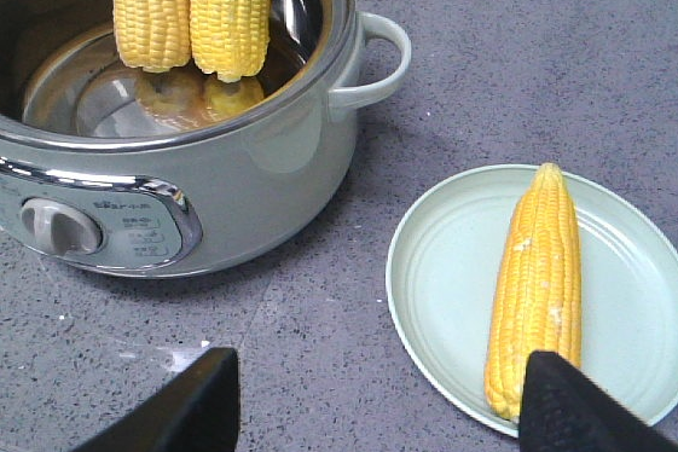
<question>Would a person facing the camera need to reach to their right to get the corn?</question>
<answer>No.</answer>
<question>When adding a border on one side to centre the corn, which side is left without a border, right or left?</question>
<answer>Left.</answer>
